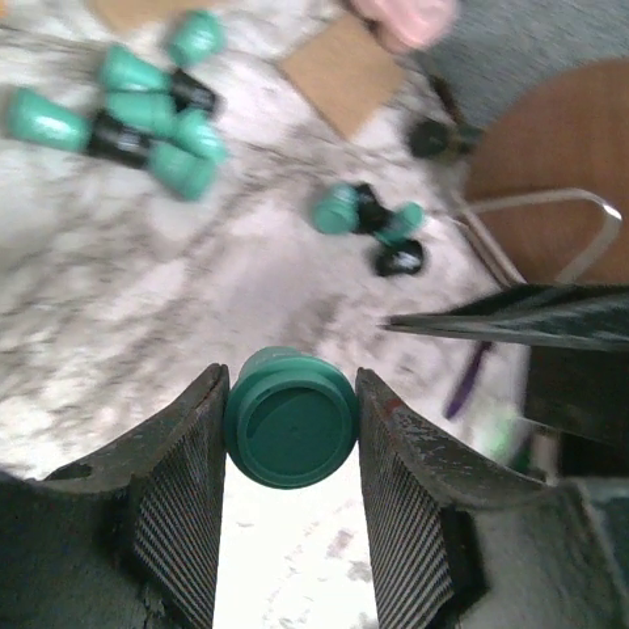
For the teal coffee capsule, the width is 1.4 in.
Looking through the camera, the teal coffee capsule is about 5.1 in away.
